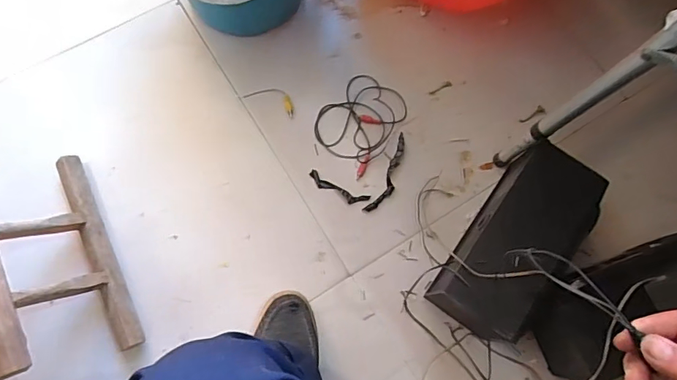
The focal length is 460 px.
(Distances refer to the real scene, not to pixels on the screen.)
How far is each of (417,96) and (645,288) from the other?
454 mm

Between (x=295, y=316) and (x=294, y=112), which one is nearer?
(x=295, y=316)

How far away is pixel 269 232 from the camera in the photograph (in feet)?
2.477

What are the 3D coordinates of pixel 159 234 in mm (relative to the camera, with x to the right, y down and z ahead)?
(-284, 70, 736)

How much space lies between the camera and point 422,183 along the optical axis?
773mm

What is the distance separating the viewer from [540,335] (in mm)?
695

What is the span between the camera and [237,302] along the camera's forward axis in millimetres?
721

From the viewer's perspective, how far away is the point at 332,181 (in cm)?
77.2

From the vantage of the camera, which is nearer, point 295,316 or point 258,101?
point 295,316

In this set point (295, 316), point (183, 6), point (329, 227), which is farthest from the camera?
point (183, 6)

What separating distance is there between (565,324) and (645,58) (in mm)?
377

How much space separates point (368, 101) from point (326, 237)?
24.8 cm

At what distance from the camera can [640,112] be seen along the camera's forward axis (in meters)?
0.800

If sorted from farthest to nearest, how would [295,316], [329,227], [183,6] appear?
[183,6]
[329,227]
[295,316]

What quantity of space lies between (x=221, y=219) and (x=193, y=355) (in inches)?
19.51

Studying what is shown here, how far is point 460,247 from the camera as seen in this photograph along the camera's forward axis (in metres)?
0.699

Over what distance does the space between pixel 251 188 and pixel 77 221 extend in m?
0.259

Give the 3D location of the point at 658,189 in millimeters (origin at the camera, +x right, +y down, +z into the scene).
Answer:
(570, -1, 825)

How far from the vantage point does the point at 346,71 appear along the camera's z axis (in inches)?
33.37

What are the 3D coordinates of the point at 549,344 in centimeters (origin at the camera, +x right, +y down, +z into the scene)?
(31.1, 22.8, 68.3)

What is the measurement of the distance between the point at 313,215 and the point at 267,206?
7.8 cm

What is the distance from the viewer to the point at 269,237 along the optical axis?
75.3 cm

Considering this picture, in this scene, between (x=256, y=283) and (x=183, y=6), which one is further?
(x=183, y=6)
